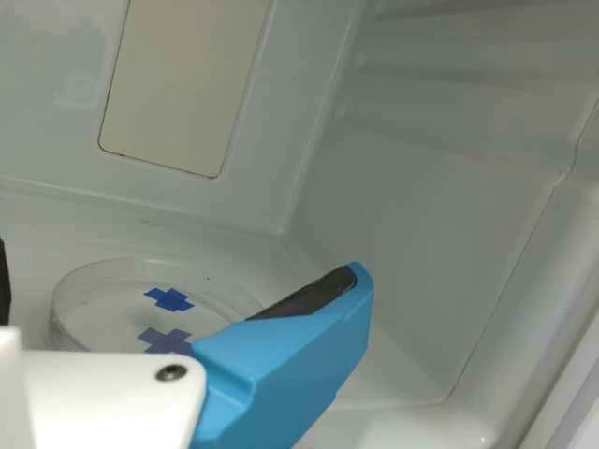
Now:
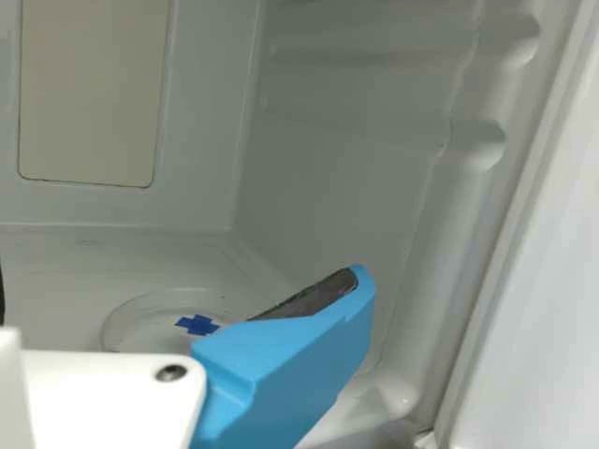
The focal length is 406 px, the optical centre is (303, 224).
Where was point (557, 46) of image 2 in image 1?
out of view
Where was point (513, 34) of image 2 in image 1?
out of view
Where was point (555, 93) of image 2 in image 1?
out of view
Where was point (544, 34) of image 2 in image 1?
out of view
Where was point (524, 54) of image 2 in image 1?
out of view
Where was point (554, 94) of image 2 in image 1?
out of view
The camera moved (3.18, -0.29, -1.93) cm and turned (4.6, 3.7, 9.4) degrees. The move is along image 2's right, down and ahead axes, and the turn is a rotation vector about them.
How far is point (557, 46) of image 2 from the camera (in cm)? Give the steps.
In image 1: out of view, so can't triangulate
Depth by eye ≈ 16.2 cm
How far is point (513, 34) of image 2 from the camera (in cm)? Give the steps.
In image 1: out of view, so can't triangulate
Depth by eye ≈ 17.9 cm
